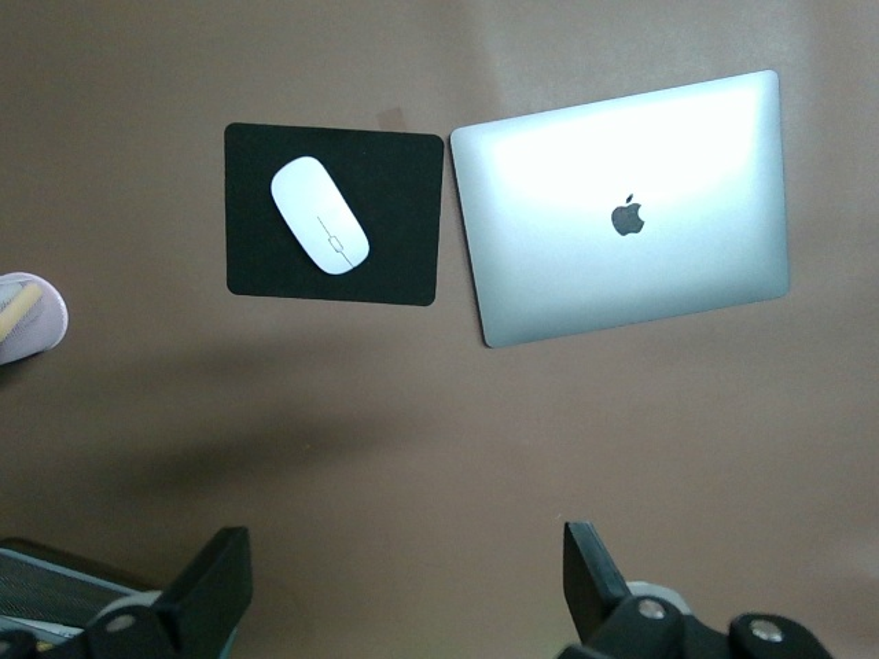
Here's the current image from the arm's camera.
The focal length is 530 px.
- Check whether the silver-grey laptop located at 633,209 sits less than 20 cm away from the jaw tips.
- no
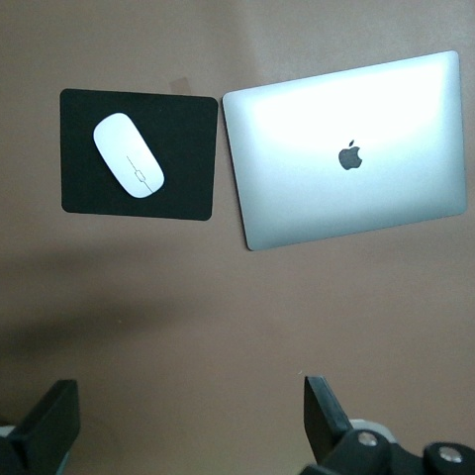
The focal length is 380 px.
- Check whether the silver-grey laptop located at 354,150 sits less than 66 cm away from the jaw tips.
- yes
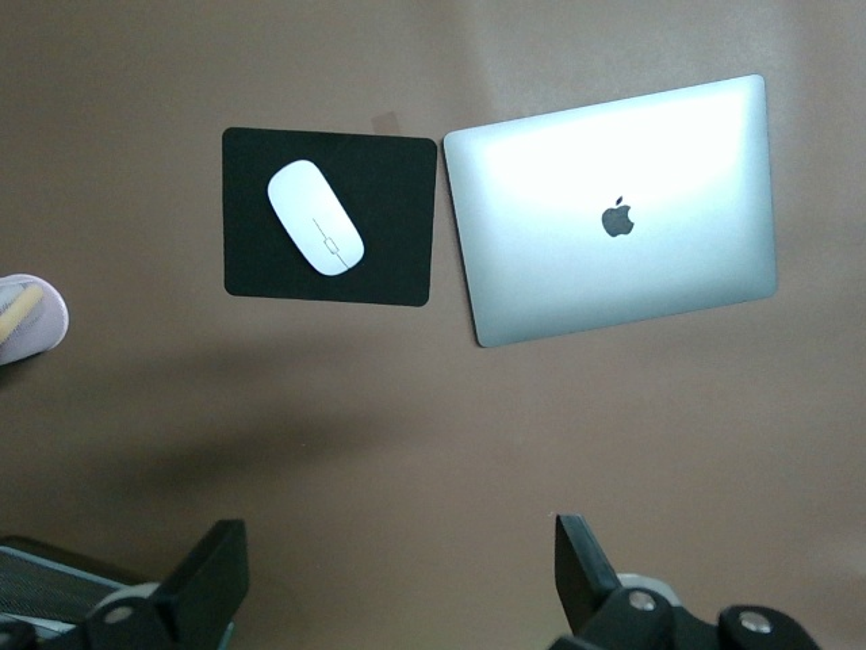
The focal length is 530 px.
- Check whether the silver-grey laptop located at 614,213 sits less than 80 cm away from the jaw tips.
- yes
